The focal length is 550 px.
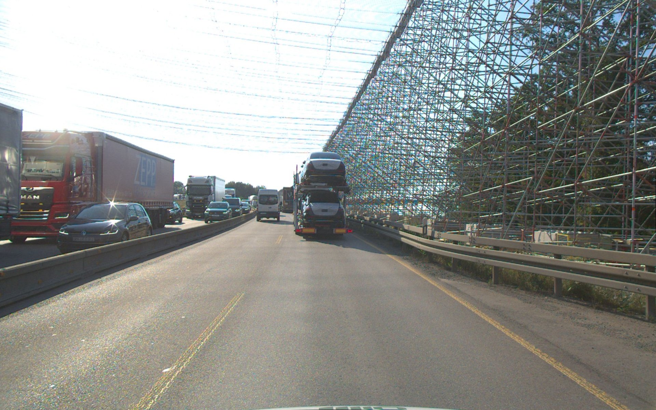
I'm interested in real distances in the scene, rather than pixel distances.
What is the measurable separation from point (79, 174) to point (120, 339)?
46.6ft

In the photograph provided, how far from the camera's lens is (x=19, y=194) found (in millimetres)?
15908

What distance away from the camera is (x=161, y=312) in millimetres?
7638

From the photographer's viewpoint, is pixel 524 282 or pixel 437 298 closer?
pixel 437 298

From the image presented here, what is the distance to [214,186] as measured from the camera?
5298 centimetres

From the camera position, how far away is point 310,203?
78.3 ft

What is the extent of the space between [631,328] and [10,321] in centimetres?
792

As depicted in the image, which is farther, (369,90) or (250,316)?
(369,90)

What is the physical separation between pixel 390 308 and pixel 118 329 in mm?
3836

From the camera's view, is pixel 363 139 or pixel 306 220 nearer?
pixel 306 220

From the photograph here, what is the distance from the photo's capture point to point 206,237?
24.2 meters

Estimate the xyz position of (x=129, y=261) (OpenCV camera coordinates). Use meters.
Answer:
(-5.10, 1.43, 13.79)

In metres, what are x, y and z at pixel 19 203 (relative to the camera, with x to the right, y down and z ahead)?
(-9.06, 0.05, 15.93)

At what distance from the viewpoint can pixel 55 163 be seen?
21125 mm

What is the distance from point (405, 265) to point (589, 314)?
6.51 m

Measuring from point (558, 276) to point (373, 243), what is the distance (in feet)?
40.9

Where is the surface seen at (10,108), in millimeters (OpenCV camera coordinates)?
(-8976, -2469, 15348)

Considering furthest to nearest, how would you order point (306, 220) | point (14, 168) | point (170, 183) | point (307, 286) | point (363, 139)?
point (363, 139) > point (170, 183) > point (306, 220) > point (14, 168) > point (307, 286)

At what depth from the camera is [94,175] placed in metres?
20.8

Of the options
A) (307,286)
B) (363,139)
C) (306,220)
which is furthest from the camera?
(363,139)

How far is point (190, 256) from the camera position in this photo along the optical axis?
1568 cm

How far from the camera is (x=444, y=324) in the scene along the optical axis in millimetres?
7265

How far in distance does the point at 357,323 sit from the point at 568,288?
4953 mm
